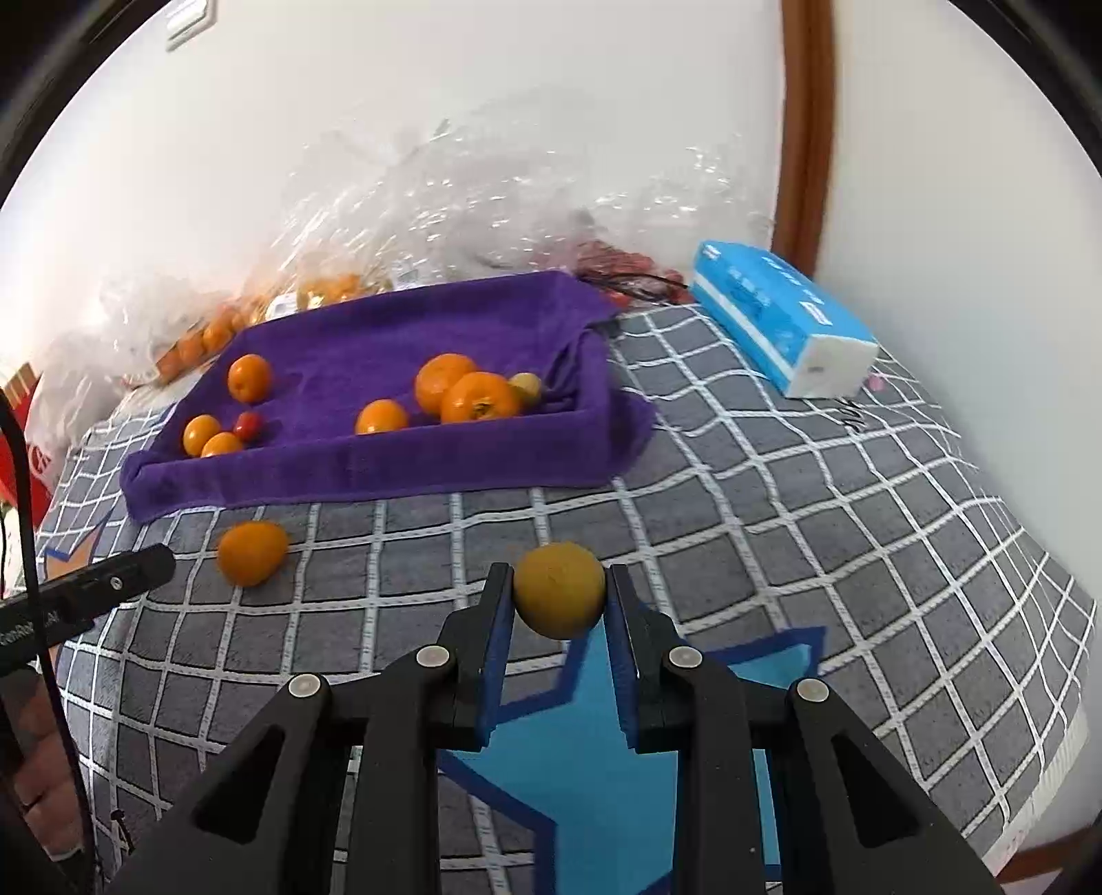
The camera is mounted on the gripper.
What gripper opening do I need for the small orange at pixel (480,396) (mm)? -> 39
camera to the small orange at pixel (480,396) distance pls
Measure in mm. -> 213
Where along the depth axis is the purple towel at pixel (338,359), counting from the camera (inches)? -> 12.6
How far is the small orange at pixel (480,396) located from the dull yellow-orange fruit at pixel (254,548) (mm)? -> 140
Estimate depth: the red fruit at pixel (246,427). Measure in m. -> 0.237
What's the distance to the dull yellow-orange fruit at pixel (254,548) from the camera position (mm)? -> 167
